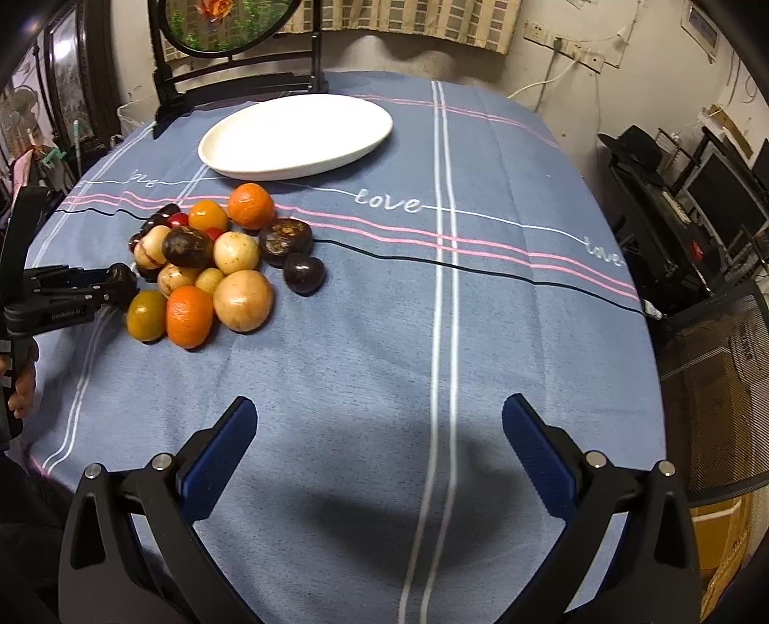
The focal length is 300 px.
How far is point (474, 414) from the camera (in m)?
0.174
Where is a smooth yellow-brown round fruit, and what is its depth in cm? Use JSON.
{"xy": [244, 297], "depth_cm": 18.4}
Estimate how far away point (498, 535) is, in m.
0.133
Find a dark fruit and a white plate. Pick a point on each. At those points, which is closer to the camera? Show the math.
Dark fruit: pixel (303, 271), depth: about 20.8 cm
White plate: pixel (313, 133), depth: about 34.6 cm
Depths: 20.8 < 34.6
Answer: dark fruit
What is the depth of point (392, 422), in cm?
17.0
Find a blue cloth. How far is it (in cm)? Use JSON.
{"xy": [313, 525], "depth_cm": 13.6}
